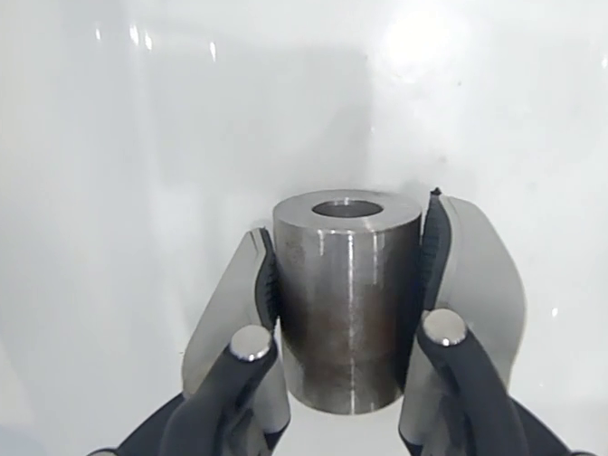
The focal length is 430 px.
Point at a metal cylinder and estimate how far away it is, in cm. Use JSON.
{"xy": [347, 248], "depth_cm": 9.9}
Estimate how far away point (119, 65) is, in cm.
12.0
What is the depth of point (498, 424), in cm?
7.1
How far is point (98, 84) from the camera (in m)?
0.12
